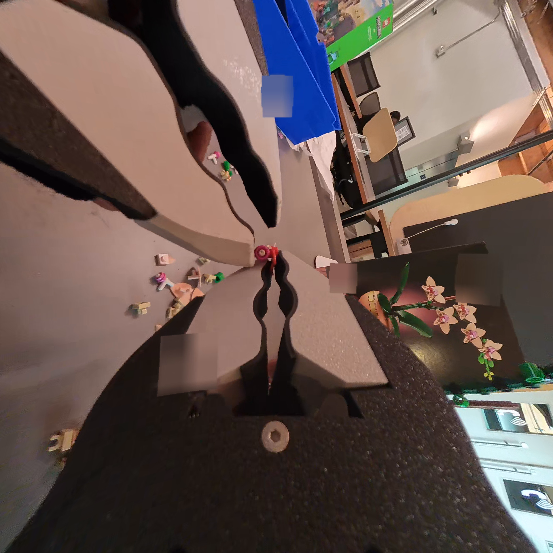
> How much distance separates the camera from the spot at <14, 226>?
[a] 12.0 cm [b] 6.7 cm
[a]
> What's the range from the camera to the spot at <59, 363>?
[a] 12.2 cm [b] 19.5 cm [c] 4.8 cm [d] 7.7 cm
[a]
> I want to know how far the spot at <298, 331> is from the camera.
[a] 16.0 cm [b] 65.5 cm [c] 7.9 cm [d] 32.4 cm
[c]
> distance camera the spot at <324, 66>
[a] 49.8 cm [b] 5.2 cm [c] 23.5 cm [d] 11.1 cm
[a]
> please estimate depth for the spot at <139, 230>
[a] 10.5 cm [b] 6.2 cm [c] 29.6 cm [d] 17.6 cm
[d]
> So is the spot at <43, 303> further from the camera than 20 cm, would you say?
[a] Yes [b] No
[b]
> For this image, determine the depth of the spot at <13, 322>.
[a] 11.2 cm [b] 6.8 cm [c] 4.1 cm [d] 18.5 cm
[a]
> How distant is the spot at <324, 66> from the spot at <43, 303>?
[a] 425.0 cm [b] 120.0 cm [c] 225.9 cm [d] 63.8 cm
[d]
